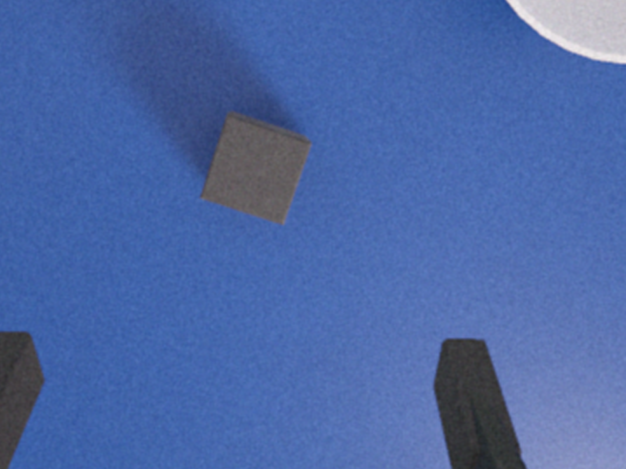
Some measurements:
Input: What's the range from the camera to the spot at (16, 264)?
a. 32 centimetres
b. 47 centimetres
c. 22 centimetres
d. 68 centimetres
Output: a
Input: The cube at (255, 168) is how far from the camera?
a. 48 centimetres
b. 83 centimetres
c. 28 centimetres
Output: c
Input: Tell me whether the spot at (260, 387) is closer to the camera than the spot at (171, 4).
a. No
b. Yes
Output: a
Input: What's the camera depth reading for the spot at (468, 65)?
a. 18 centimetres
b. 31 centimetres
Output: b
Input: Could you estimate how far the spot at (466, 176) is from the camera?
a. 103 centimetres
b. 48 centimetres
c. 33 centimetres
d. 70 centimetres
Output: c
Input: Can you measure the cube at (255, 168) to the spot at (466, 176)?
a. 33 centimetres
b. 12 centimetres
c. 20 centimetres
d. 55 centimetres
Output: b
